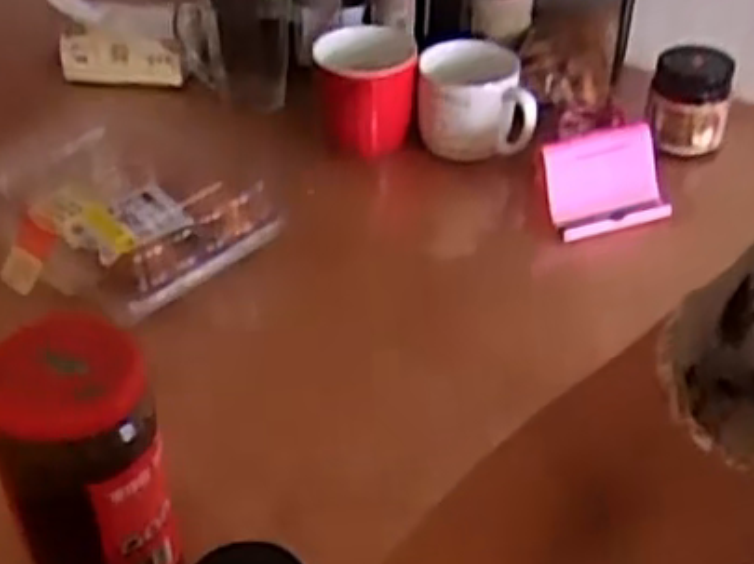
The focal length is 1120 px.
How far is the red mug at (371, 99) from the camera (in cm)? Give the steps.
Edges: (364, 24), (364, 159)
True size: about 12.2 cm
Size in the image = 159 - 24 = 135 px
Distance from the camera = focal length * true size / size in the image = 1120 * 12.2 / 135 = 101.2 cm
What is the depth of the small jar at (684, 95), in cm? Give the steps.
Edges: (689, 44), (689, 159)
True size: about 10.1 cm
Size in the image = 159 - 44 = 115 px
Distance from the camera = focal length * true size / size in the image = 1120 * 10.1 / 115 = 98.4 cm
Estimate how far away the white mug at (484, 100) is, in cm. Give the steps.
Edges: (474, 38), (474, 162)
True size: about 11.2 cm
Size in the image = 162 - 38 = 124 px
Distance from the camera = focal length * true size / size in the image = 1120 * 11.2 / 124 = 101.2 cm
